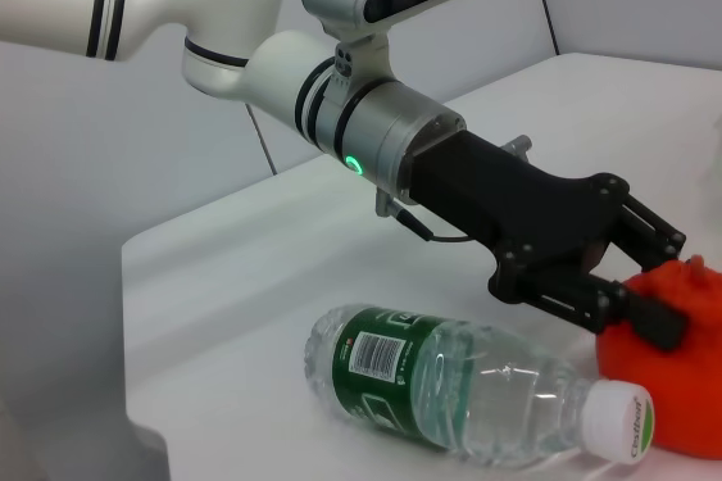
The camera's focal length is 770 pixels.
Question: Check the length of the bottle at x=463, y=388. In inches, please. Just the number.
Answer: 7.0

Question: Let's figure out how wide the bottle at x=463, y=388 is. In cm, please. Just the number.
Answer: 6.0

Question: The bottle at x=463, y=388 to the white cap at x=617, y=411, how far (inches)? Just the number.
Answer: 2.7

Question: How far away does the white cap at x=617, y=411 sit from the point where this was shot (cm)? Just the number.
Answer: 31.8

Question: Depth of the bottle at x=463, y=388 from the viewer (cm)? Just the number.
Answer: 35.7

